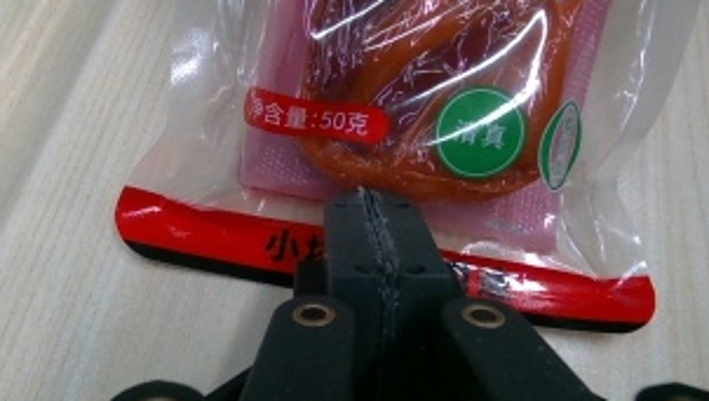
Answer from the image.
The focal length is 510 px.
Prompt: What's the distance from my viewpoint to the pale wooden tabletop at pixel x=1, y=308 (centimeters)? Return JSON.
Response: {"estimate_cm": 10.2}

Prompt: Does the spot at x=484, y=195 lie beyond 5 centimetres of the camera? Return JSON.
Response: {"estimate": true}

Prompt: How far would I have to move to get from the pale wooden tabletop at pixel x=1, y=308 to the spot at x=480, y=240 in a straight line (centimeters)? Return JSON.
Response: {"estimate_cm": 10.0}

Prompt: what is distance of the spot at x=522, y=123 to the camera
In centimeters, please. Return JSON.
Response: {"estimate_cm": 9.6}

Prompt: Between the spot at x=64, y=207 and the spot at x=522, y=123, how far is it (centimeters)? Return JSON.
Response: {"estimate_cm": 10.0}

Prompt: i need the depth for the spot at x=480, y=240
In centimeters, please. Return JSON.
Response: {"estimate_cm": 10.1}

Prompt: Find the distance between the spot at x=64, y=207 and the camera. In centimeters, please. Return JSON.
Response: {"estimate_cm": 11.2}

